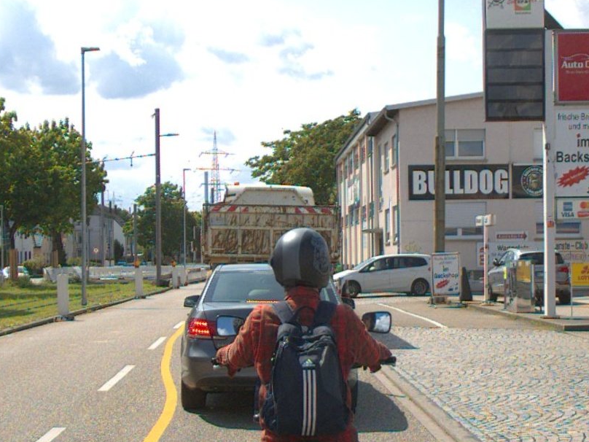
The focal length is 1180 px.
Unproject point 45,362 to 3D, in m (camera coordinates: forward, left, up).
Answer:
(17.82, 3.78, -2.05)

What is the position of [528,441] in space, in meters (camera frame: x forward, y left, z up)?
(9.71, -1.94, -1.74)

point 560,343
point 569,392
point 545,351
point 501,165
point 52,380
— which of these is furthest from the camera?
point 501,165

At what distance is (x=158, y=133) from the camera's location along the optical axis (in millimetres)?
70090

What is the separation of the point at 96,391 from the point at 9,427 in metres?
2.60

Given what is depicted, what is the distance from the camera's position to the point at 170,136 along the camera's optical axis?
2753 inches

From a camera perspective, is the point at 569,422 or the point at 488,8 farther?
the point at 488,8

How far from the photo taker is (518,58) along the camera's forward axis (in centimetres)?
2574

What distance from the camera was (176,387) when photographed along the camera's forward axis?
46.6 feet

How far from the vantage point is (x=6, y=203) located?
74368mm

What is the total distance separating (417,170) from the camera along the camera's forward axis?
49.8 metres

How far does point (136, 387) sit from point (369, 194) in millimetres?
50255

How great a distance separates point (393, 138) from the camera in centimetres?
5287

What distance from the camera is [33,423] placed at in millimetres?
11241

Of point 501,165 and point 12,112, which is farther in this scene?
point 12,112

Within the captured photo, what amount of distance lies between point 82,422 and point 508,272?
24.8 meters

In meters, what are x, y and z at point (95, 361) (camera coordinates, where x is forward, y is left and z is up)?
(17.85, 3.03, -2.04)

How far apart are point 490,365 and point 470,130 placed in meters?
34.4

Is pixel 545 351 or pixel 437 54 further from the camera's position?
pixel 437 54

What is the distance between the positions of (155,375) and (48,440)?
5491 mm

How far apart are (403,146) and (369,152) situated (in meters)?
14.3

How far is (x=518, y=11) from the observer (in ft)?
84.1

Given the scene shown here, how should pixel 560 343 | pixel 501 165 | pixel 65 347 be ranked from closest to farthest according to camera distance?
pixel 560 343 → pixel 65 347 → pixel 501 165
